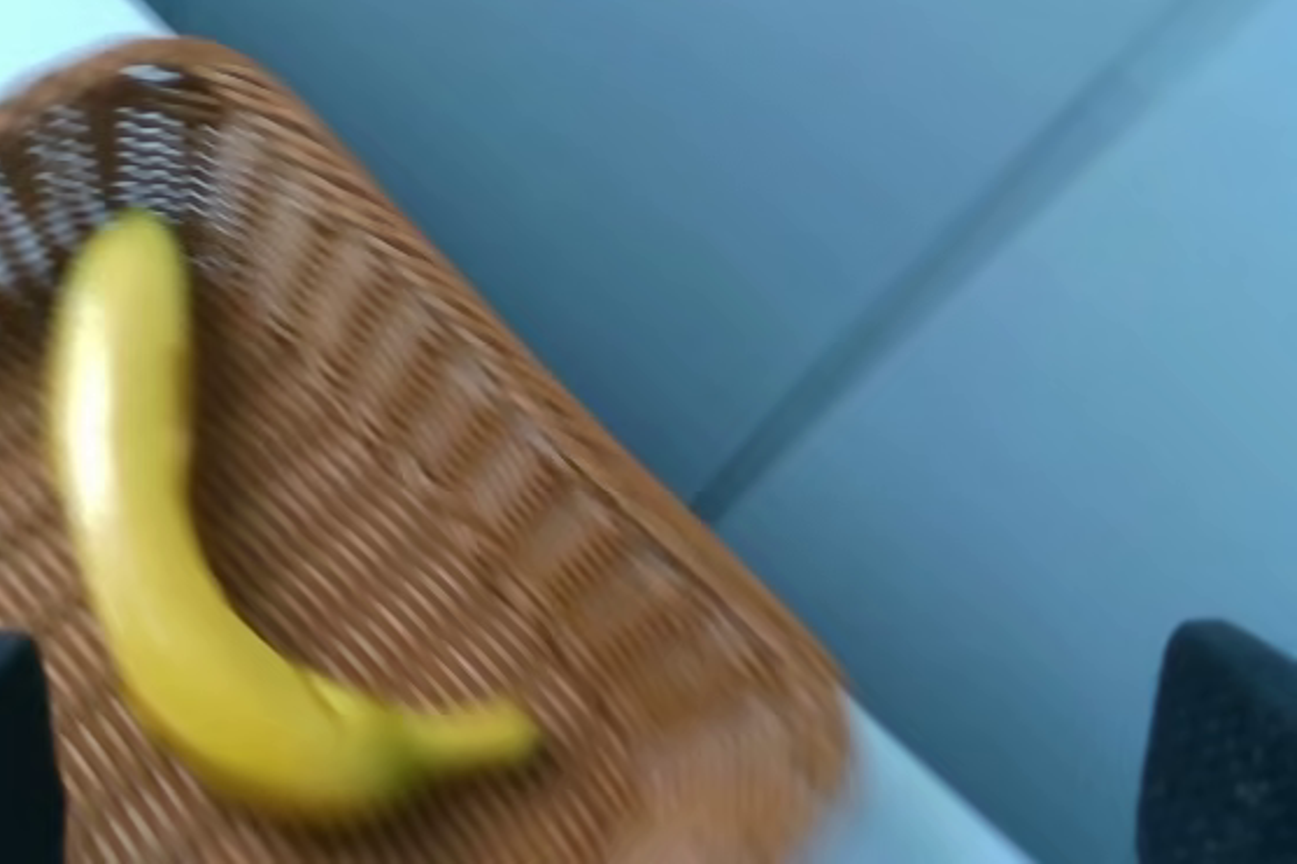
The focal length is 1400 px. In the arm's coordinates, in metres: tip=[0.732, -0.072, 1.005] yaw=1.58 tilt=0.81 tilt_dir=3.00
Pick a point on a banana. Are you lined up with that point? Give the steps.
Banana: at (136, 492)
Where the gripper would land, going straight down: (403, 841)
Offset right in the image ≈ -0.073 m
Offset up in the image ≈ 0.082 m
Image right, in the arm's axes = (cos(yaw), sin(yaw)) = (cos(1.58), sin(1.58)) = (-0.009, 1.000)
Image up, in the arm's axes = (-sin(yaw), cos(yaw)) = (-1.000, -0.009)
Move = offset right × image right + offset up × image up = -0.073 × (-0.009, 1.000) + 0.082 × (-1.000, -0.009) = (-0.081, -0.074) m
New position = tip + move = (0.732, -0.072) + (-0.081, -0.074) = (0.651, -0.146) m
Distance to move = √((-0.081)² + (-0.074)²) = 0.110 m
Lined up (within 0.02 m)? 0.110 ≥ 0.02, so no
